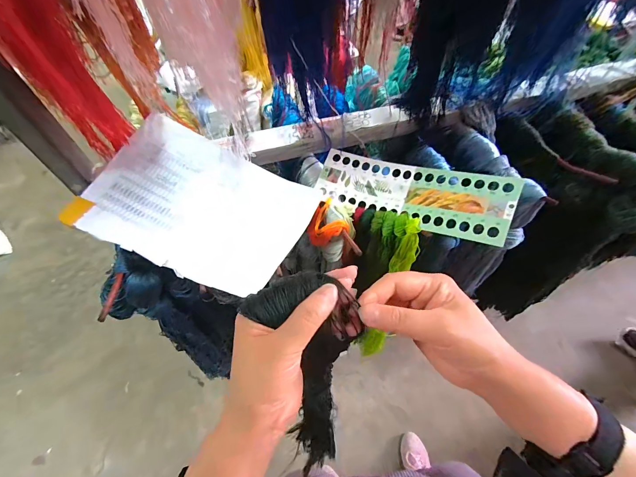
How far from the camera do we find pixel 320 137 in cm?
50.9

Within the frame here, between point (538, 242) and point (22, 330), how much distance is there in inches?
82.11

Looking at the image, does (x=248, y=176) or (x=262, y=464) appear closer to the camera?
(x=262, y=464)

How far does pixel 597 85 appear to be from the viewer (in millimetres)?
641

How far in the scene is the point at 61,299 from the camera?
1461 mm

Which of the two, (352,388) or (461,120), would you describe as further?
(352,388)

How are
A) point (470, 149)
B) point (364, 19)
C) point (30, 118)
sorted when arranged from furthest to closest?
point (470, 149), point (364, 19), point (30, 118)

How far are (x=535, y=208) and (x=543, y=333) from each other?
1496 mm

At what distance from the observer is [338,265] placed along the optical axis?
20.69 inches

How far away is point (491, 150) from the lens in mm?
543

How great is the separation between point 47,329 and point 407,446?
5.599 feet

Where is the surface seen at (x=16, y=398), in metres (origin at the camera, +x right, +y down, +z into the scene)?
(-1.346, 0.713, 1.296)

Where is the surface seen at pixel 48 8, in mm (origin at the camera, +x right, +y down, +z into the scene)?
(-288, -245, 325)

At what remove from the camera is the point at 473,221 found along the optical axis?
38.9 cm

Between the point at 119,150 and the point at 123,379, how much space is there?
1280 mm

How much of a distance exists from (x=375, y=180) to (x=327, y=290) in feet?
0.884

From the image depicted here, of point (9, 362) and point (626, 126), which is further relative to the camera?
point (9, 362)

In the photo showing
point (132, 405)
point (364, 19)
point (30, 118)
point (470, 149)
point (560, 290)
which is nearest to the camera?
point (30, 118)

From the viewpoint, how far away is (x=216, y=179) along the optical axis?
18.17 inches

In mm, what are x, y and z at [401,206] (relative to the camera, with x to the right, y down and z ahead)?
(118, -45, 444)

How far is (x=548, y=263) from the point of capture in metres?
0.760

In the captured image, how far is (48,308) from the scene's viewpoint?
56.73 inches

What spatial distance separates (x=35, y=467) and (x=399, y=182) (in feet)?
5.509
